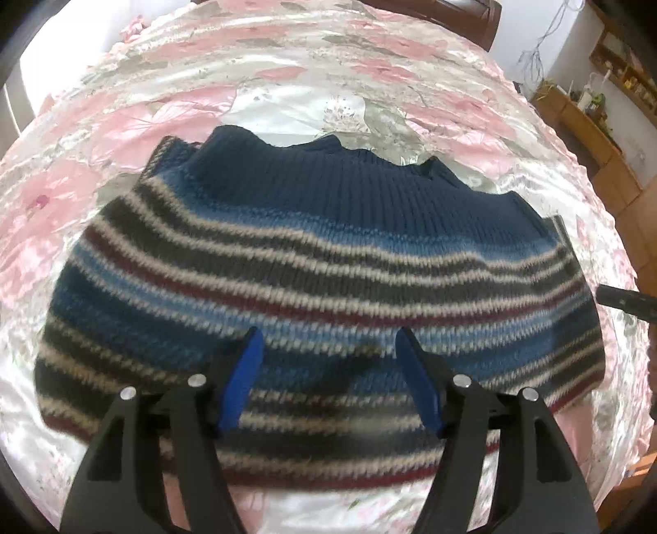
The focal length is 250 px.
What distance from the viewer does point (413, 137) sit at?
0.966 ft

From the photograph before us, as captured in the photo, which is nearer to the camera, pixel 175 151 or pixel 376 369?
pixel 376 369

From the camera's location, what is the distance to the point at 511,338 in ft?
0.494

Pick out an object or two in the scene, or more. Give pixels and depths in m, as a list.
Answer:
- striped knitted sweater (320,279): 0.156 m
- shiny floral bedspread (312,78): 0.323 m

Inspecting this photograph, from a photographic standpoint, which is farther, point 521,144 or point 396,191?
point 521,144

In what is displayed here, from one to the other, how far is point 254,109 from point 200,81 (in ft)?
0.460

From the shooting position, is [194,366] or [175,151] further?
[175,151]

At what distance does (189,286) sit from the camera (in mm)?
135

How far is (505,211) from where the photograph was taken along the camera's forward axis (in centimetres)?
23.8

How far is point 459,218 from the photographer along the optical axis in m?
0.204

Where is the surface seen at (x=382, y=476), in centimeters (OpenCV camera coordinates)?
(3.0, 11.7, 10.7)

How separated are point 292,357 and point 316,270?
2.21 inches

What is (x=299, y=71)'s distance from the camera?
32.8cm

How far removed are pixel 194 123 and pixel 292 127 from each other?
4.47 inches

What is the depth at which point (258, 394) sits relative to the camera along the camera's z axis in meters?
0.119

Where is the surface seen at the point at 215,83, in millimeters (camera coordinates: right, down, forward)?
(-166, -273, 264)

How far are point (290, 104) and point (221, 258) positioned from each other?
224 millimetres

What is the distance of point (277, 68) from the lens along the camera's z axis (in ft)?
1.046
